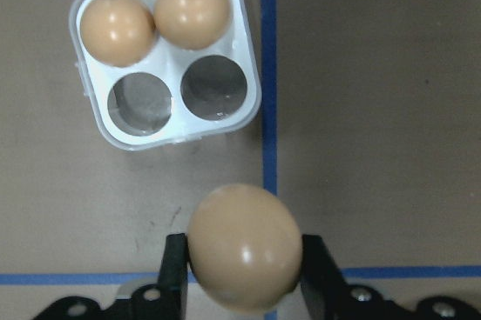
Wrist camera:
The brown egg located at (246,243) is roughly four centimetres across.
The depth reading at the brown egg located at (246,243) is thirteen centimetres.
